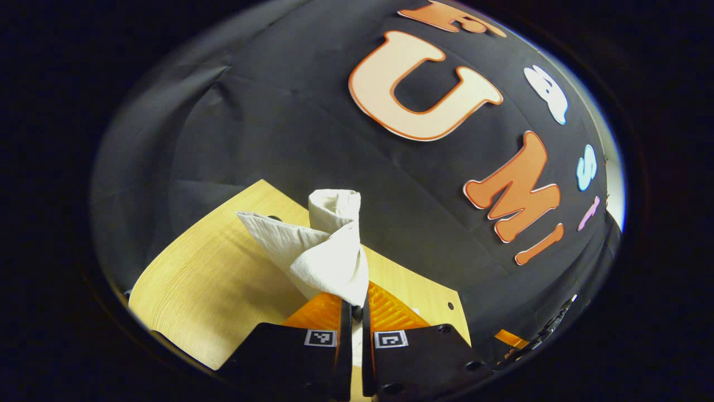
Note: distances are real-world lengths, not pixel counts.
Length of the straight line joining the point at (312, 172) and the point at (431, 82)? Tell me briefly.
Around 18.2 in, point to point.
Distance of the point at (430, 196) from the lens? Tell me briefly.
Around 19.2 in.
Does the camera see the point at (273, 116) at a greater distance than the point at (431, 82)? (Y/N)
Y
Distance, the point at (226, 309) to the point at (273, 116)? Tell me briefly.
Somewhere around 22.5 in.
